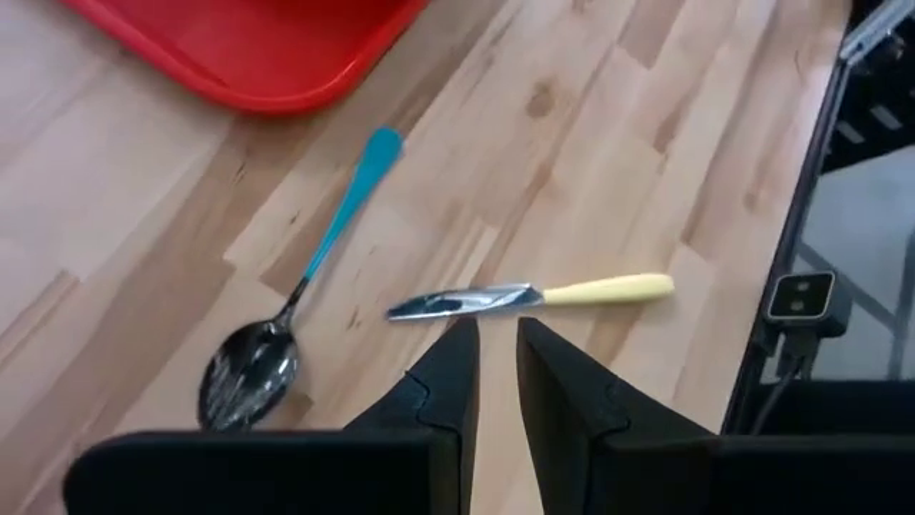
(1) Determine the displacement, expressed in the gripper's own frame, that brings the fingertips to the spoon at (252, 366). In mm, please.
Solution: Go 115 mm left, 73 mm down and 103 mm forward.
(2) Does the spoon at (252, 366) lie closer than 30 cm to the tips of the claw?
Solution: yes
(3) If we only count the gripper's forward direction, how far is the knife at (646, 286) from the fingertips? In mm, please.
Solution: About 213 mm along the axis.
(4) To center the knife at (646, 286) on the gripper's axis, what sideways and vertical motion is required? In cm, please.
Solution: To line the gripper up with the knife at (646, 286) in its own frame, it should move 12.4 cm right and 7.6 cm down.
